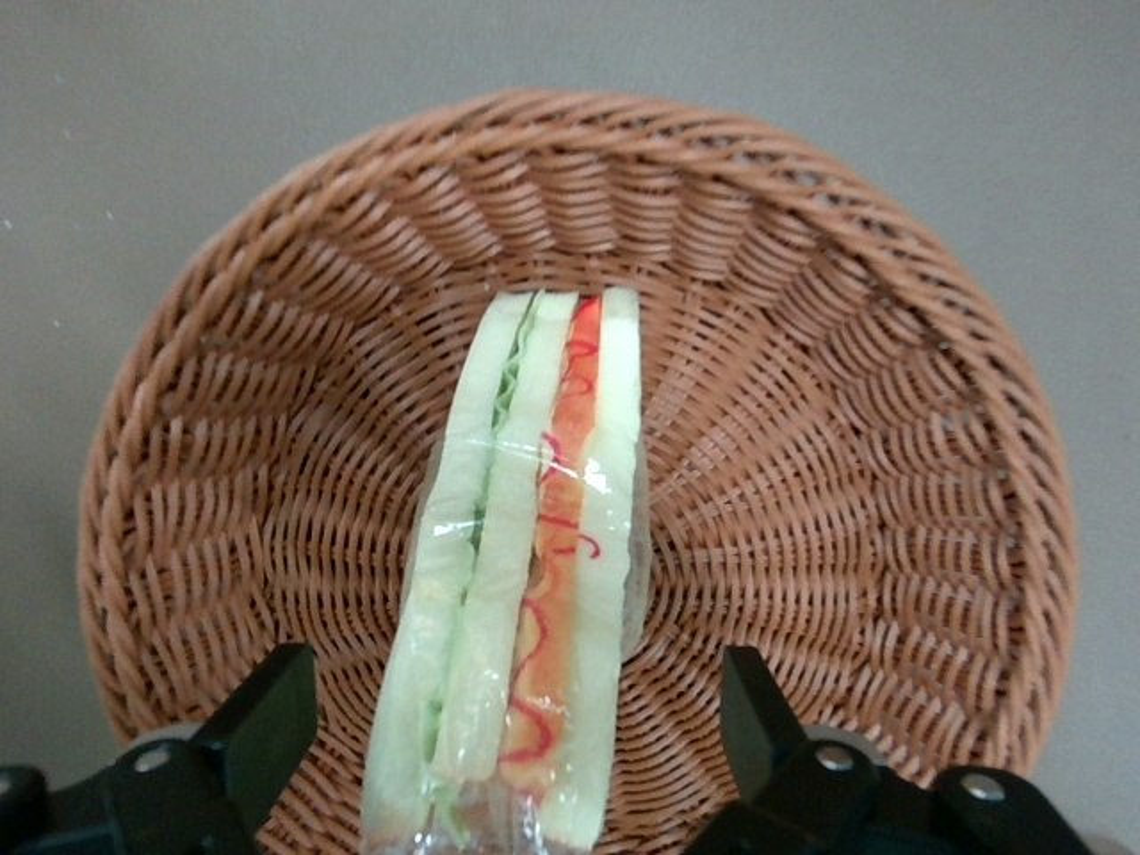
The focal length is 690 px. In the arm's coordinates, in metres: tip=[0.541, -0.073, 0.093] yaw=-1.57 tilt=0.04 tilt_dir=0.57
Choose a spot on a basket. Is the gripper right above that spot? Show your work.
Basket: pixel (855, 446)
Spot straight below the gripper: (523, 658)
Offset right in the picture ~ 0.108 m
Offset up in the picture ~ 0.037 m
Picture right, in the arm's axes = (cos(yaw), sin(yaw)) = (cos(-1.57), sin(-1.57)) = (0.001, -1.000)
Picture up, in the arm's axes = (-sin(yaw), cos(yaw)) = (1.000, 0.001)
Move = offset right * picture right + offset up * picture up = 0.108 * (0.001, -1.000) + 0.037 * (1.000, 0.001) = (0.037, -0.108) m
Target = tip + move = (0.541, -0.073) + (0.037, -0.108) = (0.578, -0.181) m
Length of the move = sqrt(0.037**2 + (-0.108)**2) = 0.114 m
Lined up (within 0.02 m)? 0.114 >= 0.02, so no
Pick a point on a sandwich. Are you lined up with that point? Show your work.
Sandwich: pixel (535, 588)
Spot straight below the gripper: (523, 658)
Offset right in the picture ~ 0.004 m
Offset up in the picture ~ 0.021 m
Picture right, in the arm's axes = (cos(yaw), sin(yaw)) = (cos(-1.57), sin(-1.57)) = (0.001, -1.000)
Picture up, in the arm's axes = (-sin(yaw), cos(yaw)) = (1.000, 0.001)
Move = offset right * picture right + offset up * picture up = 0.004 * (0.001, -1.000) + 0.021 * (1.000, 0.001) = (0.021, -0.004) m
Target = tip + move = (0.541, -0.073) + (0.021, -0.004) = (0.562, -0.077) m
Length of the move = sqrt(0.021**2 + (-0.004)**2) = 0.021 m
Lined up (within 0.02 m)? 0.021 >= 0.02, so no
